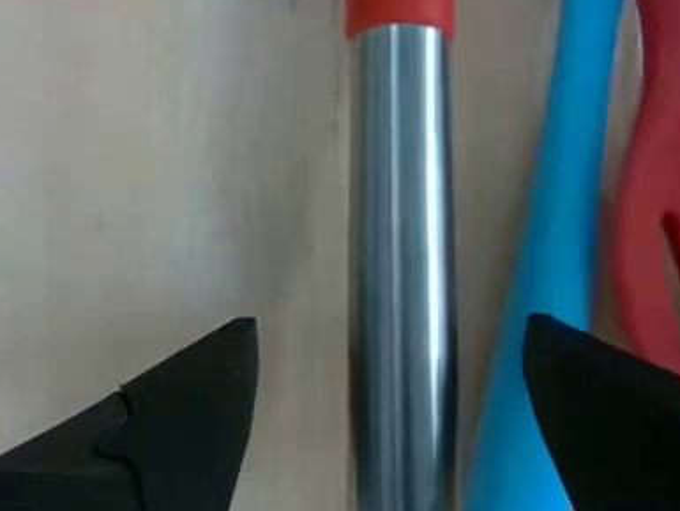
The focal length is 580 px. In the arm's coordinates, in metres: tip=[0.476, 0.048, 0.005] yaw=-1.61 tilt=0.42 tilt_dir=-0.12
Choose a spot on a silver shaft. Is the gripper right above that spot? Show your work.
Silver shaft: at (401, 308)
Where the gripper would land: (406, 350)
Error right in the image ≈ -0.003 m
Error up in the image ≈ 0.009 m
Image right, in the arm's axes = (cos(yaw), sin(yaw)) = (cos(-1.61), sin(-1.61)) = (-0.039, -0.999)
Image up, in the arm's axes = (-sin(yaw), cos(yaw)) = (0.999, -0.039)
Move = error right × image right + error up × image up = -0.003 × (-0.039, -0.999) + 0.009 × (0.999, -0.039) = (0.009, 0.003) m
New position = tip + move = (0.476, 0.048) + (0.009, 0.003) = (0.485, 0.051) m
Distance to move = √(0.009² + 0.003²) = 0.009 m
Lined up (within 0.02 m)? 0.009 < 0.02, so yes
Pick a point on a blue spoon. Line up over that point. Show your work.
Blue spoon: at (516, 510)
Where the gripper would land: (406, 350)
Error right in the image ≈ 0.019 m
Error up in the image ≈ -0.029 m
Image right, in the arm's axes = (cos(yaw), sin(yaw)) = (cos(-1.61), sin(-1.61)) = (-0.039, -0.999)
Image up, in the arm's axes = (-sin(yaw), cos(yaw)) = (0.999, -0.039)
Move = error right × image right + error up × image up = 0.019 × (-0.039, -0.999) + (-0.029) × (0.999, -0.039) = (-0.030, -0.018) m
New position = tip + move = (0.476, 0.048) + (-0.030, -0.018) = (0.446, 0.030) m
Distance to move = √((-0.030)² + (-0.018)²) = 0.035 m
Lined up before moving (within 0.02 m)? 0.035 ≥ 0.02, so no
